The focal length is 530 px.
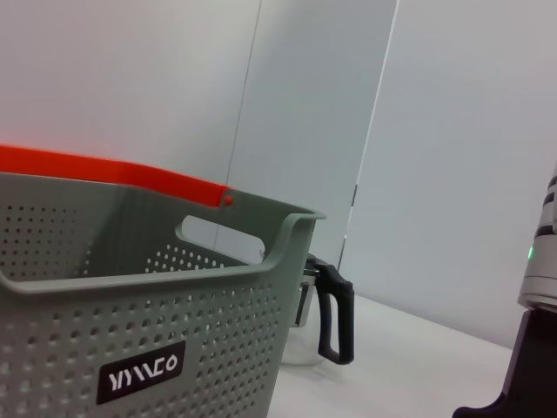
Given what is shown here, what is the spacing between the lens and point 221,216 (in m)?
0.505

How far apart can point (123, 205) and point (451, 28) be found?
662 mm

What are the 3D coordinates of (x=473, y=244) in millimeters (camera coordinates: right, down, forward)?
(340, 54, 902)

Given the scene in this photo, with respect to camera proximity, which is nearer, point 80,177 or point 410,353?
point 80,177

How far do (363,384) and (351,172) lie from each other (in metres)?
0.467

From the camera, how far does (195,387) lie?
330 mm

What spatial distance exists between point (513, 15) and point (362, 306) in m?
0.542

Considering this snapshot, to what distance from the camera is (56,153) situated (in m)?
0.493

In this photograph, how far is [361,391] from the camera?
581 mm

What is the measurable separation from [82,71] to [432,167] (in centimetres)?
63.3

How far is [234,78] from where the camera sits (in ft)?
2.184

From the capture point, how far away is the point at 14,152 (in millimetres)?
463

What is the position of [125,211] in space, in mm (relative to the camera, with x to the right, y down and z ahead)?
(-151, -1, 545)

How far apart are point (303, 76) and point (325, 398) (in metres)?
0.458

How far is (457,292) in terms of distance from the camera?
3.013 ft

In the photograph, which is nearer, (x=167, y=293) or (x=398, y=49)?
(x=167, y=293)

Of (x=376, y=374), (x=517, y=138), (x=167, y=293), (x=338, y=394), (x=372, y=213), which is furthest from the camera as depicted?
(x=372, y=213)

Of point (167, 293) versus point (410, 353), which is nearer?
point (167, 293)

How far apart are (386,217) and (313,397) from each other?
1.638ft

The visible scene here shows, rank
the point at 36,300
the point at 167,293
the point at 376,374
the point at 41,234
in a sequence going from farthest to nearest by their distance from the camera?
the point at 376,374 > the point at 41,234 > the point at 167,293 > the point at 36,300

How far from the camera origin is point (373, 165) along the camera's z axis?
3.241ft

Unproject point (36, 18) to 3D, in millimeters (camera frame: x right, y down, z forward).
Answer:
(-200, -165, 454)

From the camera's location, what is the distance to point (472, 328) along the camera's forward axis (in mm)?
907
